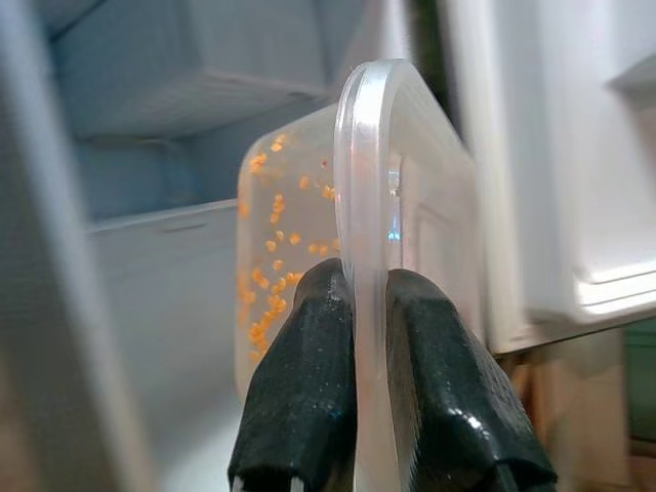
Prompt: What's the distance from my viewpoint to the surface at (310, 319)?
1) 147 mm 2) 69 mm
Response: 2

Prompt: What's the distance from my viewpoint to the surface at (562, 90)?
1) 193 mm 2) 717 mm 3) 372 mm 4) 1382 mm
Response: 3

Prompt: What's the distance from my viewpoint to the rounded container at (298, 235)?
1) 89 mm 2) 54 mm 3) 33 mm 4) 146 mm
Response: 4

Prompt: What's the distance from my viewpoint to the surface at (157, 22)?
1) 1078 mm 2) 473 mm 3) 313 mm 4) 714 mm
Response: 3

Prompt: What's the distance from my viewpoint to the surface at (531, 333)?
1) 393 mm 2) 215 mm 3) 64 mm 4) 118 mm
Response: 1

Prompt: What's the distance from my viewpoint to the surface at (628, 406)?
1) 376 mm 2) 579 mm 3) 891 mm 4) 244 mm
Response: 3

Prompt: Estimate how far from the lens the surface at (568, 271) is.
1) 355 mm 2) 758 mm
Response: 1

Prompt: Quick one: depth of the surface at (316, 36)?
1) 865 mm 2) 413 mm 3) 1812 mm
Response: 2

